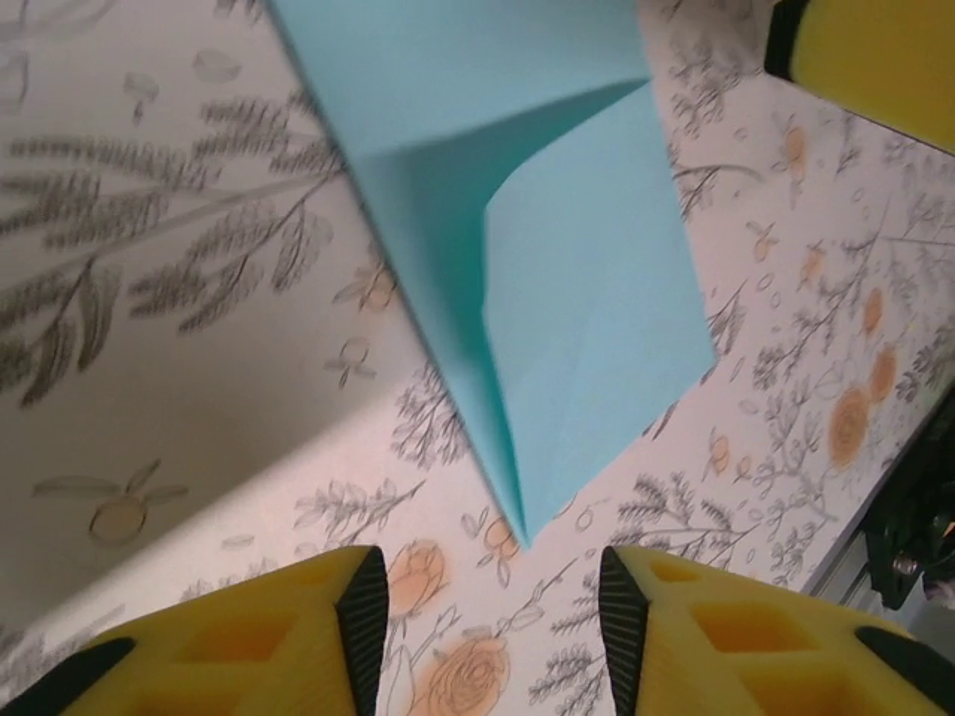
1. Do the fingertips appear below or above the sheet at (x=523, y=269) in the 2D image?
In the 2D image, the fingertips are below the sheet at (x=523, y=269).
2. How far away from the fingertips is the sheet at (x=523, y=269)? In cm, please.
The fingertips are 7.8cm from the sheet at (x=523, y=269).
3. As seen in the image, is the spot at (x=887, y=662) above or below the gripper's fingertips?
The spot at (x=887, y=662) appears below the gripper's fingertips in the image.
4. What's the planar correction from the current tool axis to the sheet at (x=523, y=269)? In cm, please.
It's 0.8cm to the right and 2.8cm up in the gripper's frame.
